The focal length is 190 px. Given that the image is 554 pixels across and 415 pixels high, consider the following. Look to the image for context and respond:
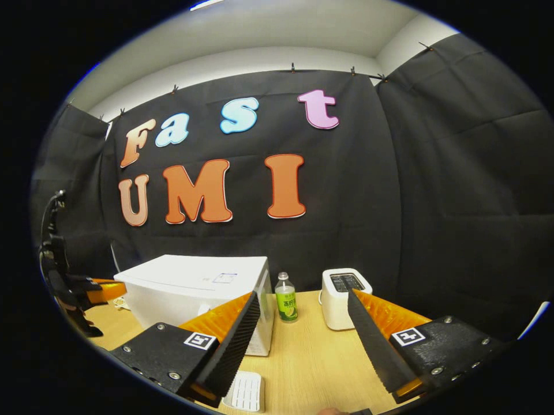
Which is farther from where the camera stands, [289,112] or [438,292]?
[289,112]

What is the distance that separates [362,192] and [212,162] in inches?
27.09

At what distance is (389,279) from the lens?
736mm

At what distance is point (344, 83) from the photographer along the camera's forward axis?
787 mm

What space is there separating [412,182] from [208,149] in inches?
38.43

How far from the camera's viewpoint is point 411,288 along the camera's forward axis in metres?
0.636

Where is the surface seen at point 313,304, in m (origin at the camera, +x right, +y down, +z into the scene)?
(0.122, 0.406, 0.584)

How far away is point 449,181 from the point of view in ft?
1.608

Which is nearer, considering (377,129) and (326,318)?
(326,318)

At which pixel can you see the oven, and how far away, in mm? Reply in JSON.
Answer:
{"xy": [194, 291], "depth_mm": 327}

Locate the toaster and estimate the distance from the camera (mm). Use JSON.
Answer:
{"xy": [342, 297], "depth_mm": 384}

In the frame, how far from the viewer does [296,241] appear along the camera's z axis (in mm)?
769

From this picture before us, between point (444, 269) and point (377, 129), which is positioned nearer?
point (444, 269)

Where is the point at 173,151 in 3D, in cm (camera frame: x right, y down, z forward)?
(-53.6, -32.4, 80.5)

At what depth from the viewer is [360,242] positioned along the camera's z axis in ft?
2.472

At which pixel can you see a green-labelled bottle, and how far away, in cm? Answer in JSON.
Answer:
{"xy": [286, 298], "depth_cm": 47.5}

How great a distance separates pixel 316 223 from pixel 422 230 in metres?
0.494

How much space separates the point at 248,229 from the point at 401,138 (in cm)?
91.4

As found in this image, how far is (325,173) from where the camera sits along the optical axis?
77.0cm

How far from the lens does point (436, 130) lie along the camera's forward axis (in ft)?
1.683
